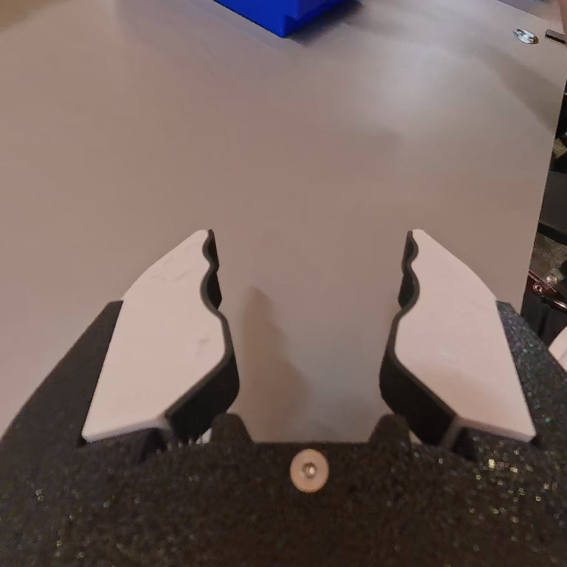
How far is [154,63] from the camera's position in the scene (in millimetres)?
283

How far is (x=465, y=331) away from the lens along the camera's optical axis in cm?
7.5

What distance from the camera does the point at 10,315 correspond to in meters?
0.191

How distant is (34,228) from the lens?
0.212 m

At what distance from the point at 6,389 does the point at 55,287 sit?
0.056m

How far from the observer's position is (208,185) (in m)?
0.235

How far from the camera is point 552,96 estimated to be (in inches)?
12.39

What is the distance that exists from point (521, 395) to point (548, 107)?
412 mm

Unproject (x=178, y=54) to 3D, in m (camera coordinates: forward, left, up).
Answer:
(0.291, 0.098, 0.220)

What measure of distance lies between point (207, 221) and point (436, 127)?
0.771ft

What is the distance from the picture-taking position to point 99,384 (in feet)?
0.236

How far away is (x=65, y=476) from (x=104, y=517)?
14 mm

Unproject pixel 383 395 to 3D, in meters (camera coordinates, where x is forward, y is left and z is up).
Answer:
(0.079, -0.026, -0.027)

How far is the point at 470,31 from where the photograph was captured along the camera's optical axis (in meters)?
0.357

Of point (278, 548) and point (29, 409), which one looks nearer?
point (278, 548)

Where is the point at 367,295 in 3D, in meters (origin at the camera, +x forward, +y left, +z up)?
(0.207, -0.058, -0.006)

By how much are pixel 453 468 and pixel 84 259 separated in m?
0.220

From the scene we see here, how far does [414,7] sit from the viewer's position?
36.8cm
